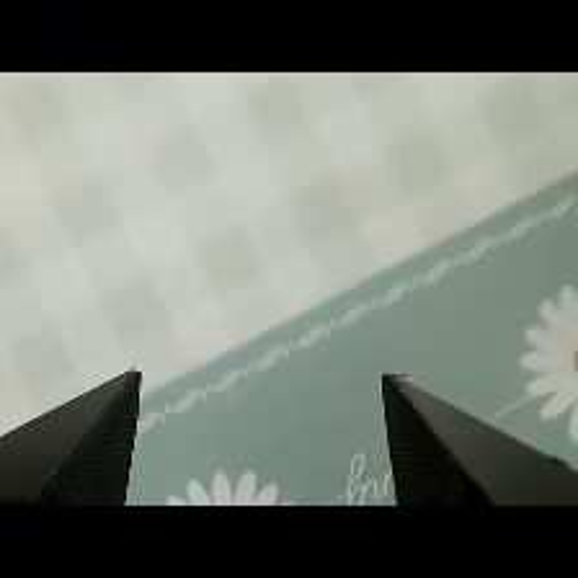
**Question:** What's the depth to the spot at 68,91? Report lengths in millimetres.
**Answer:** 438 mm

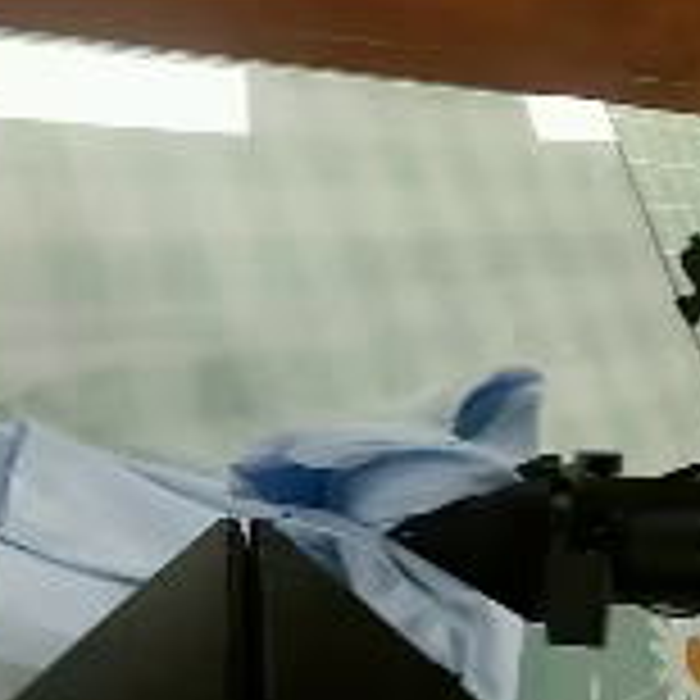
**Question:** What's the depth to the spot at 2,697? Report lengths in millimetres.
**Answer:** 491 mm

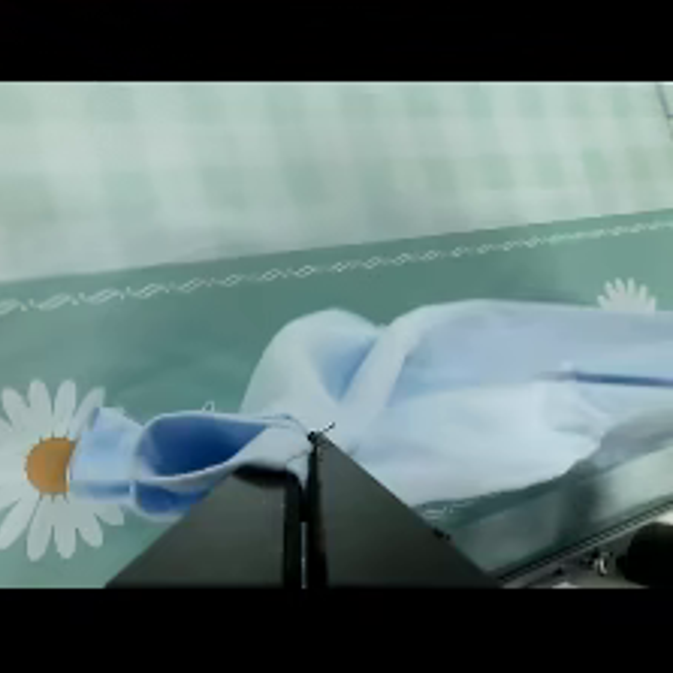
**Question:** What's the depth to the spot at 158,239? Report lengths in millimetres.
**Answer:** 556 mm

